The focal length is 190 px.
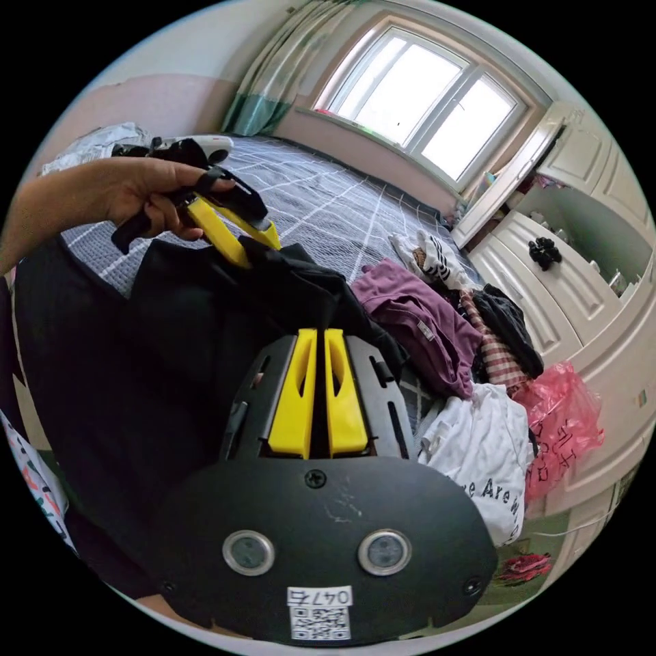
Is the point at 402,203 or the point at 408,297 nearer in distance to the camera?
the point at 408,297

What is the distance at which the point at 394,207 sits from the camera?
1.159 metres

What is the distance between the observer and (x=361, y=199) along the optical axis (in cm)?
90.6

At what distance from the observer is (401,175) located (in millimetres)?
1353

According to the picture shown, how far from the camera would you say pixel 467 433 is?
234mm

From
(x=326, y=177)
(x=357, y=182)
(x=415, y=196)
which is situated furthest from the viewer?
(x=415, y=196)

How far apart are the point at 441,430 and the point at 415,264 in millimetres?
515

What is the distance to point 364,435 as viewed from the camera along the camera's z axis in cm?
6.2

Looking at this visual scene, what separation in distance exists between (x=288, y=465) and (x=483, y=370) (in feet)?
1.895

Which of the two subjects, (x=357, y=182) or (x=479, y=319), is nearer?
(x=479, y=319)

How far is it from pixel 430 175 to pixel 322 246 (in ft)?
5.801

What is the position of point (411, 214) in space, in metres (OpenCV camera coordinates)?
(0.676, -0.975, 1.328)

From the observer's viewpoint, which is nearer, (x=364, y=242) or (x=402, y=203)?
(x=364, y=242)

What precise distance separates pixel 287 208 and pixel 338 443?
62.3 centimetres

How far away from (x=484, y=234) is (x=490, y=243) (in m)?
0.117

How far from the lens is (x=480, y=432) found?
0.208 meters

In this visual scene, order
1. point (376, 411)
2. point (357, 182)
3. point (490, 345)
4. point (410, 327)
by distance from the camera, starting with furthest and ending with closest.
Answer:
point (357, 182) → point (490, 345) → point (410, 327) → point (376, 411)

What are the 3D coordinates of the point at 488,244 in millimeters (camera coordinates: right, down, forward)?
(1070, -594, 946)

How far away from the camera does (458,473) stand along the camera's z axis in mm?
171

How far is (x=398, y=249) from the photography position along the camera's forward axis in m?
0.635

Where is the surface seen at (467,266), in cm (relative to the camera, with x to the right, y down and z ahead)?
(91.5, -44.1, 103.9)

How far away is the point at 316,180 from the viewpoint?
80.8 cm

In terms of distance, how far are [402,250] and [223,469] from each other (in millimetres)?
727
